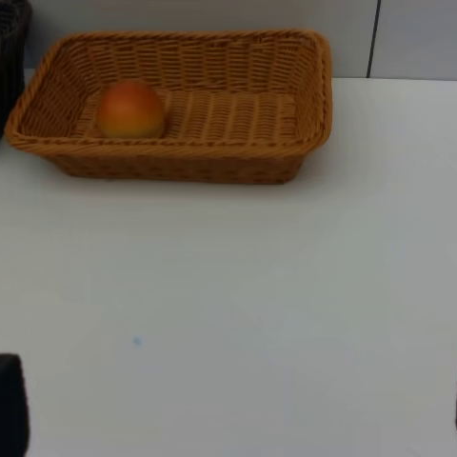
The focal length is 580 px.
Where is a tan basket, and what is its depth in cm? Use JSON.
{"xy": [174, 162], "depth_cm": 53.6}
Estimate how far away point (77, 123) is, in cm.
64.6
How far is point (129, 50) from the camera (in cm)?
65.2
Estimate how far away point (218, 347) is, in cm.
44.1
